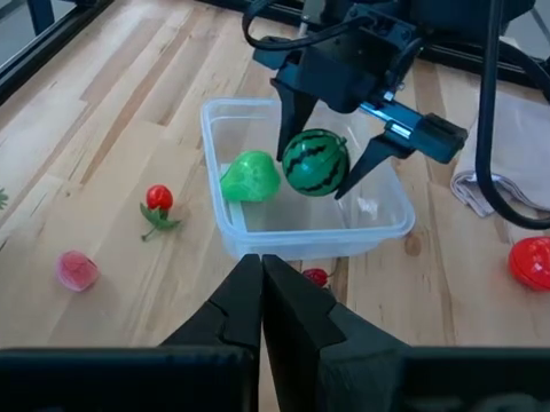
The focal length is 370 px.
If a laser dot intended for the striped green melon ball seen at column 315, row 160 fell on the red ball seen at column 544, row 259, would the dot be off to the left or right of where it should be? right
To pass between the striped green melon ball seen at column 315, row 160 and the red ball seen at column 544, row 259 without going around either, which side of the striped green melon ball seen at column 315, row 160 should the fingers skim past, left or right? right
